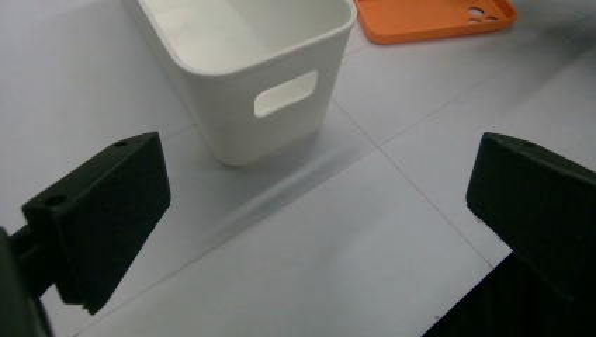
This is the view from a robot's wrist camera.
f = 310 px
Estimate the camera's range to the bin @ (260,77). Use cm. Around 14.5 centimeters
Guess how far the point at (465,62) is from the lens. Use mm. Around 281 millimeters
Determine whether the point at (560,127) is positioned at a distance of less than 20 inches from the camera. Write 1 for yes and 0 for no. 1
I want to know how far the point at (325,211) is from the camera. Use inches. Around 8.0 inches
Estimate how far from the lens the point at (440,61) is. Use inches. Around 11.0 inches
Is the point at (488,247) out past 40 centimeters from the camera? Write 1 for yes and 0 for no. 0
